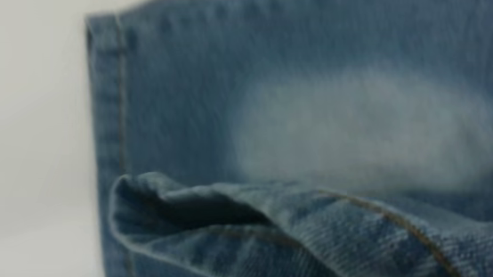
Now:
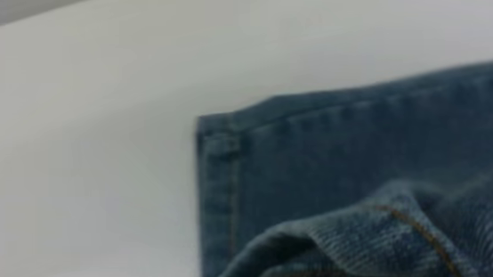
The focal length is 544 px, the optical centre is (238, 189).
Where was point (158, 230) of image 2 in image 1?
[51, 116]
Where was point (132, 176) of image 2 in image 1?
[25, 69]
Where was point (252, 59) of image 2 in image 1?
out of view
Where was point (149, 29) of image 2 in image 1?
out of view
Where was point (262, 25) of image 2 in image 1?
out of view
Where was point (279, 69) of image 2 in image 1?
out of view
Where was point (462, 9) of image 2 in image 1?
out of view
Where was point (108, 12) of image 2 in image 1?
out of view
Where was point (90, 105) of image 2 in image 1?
out of view
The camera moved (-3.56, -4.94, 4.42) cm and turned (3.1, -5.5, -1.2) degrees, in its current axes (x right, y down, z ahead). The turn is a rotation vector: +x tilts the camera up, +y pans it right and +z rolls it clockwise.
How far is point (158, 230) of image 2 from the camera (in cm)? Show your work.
Match in image 1: (51, 116)
Lens distortion: small
Corrected for the turn = (51, 116) rotated by (-3.1, 5.5, 1.2) degrees = (110, 144)
Shift in y = 144 - 230 = -86 px
Pixels from centre = 144 - 189 = -45 px
Depth = (focal length · move down - pixels from centre · move ahead) / shift = (544 · (-4.94) - (-45) · 4.42) / (-86) = (-2687.36 - (-198.9)) / (-86) = -2488.46 / (-86) = 28.9 cm
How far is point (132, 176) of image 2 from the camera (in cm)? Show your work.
Match in image 1: (25, 69)
Lens distortion: small
Corrected for the turn = (25, 69) rotated by (-3.1, 5.5, 1.2) degrees = (87, 99)
Shift in y = 99 - 176 = -77 px
Pixels from centre = 99 - 189 = -90 px
Depth = (focal length · move down - pixels from centre · move ahead) / shift = (544 · (-4.94) - (-90) · 4.42) / (-77) = (-2687.36 - (-397.8)) / (-77) = -2289.56 / (-77) = 29.7 cm
